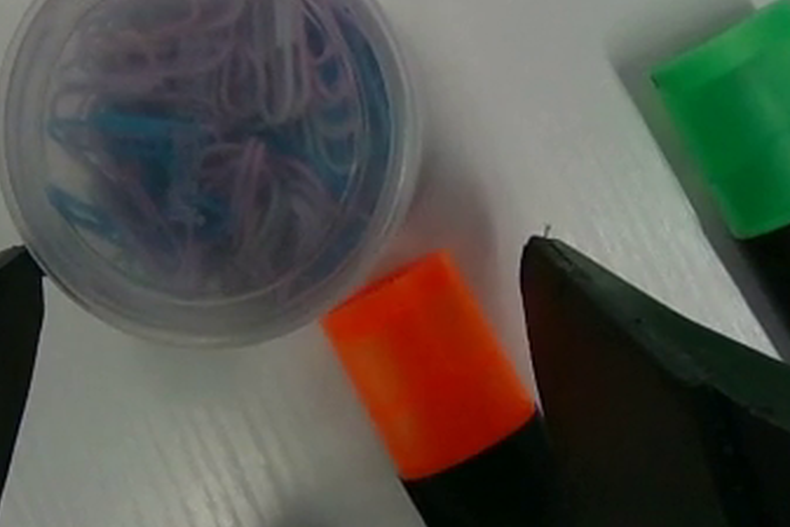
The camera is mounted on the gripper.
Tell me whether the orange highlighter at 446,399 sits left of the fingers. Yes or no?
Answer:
no
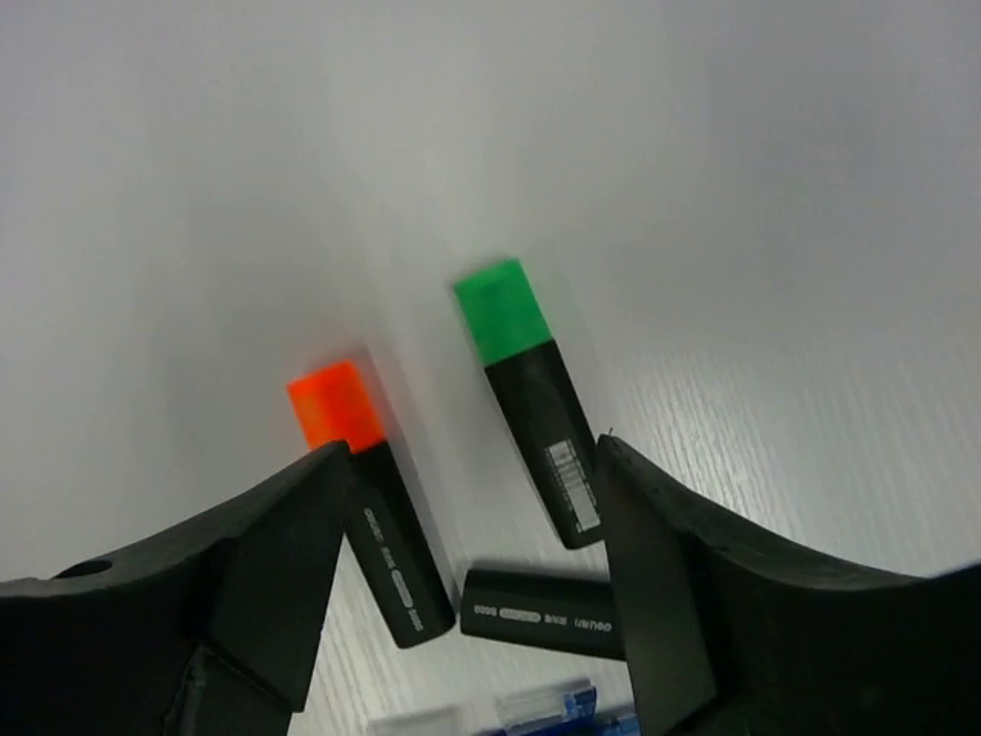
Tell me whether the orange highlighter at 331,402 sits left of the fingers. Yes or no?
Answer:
yes
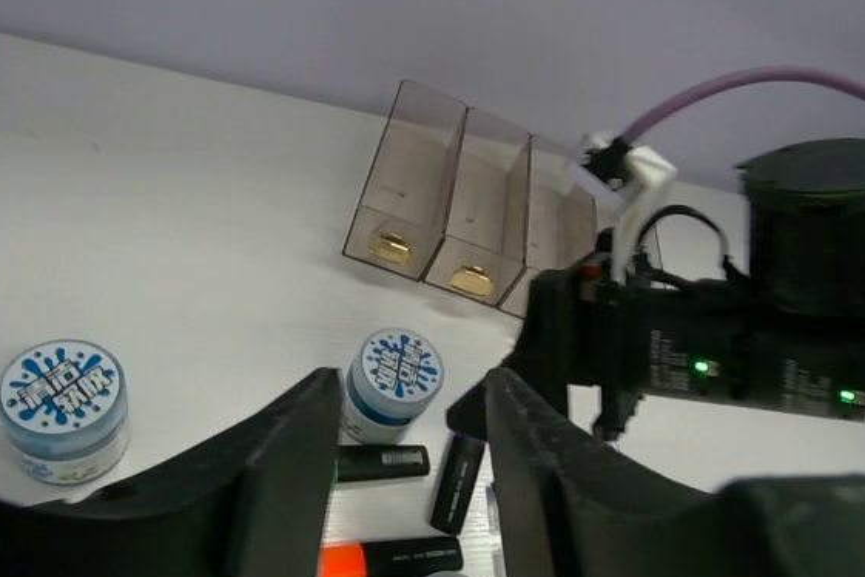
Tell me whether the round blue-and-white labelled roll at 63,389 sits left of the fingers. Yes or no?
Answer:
yes
